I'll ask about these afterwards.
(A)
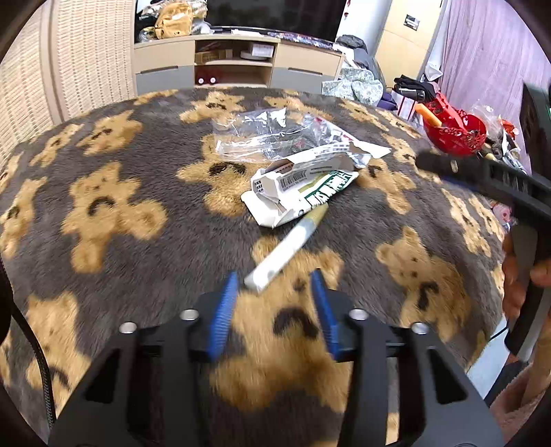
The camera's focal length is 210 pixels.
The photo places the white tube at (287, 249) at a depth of 148 mm.
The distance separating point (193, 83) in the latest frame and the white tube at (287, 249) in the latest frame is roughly 1419 mm.
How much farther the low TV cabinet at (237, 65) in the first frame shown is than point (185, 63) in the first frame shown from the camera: 194 mm.
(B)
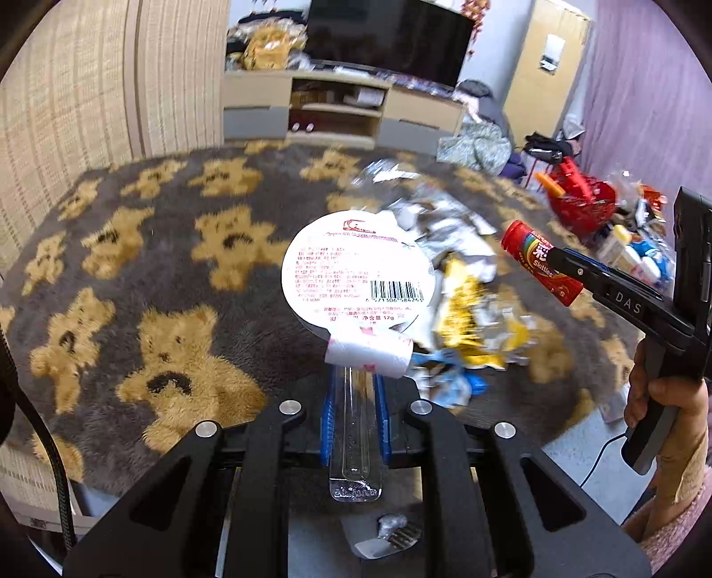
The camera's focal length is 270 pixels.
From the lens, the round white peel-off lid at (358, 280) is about 119 mm away.
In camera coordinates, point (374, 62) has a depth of 1308 mm.
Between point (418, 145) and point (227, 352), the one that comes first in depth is point (227, 352).
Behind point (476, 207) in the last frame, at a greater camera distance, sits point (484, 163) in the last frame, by 932 mm.
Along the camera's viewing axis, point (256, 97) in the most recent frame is 1106 mm out.
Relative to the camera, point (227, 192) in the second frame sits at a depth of 320 mm.
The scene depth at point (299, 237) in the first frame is 157 mm.
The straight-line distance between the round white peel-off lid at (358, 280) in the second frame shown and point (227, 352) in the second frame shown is 128 mm.
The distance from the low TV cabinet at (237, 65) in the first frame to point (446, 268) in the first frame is 1545 mm.
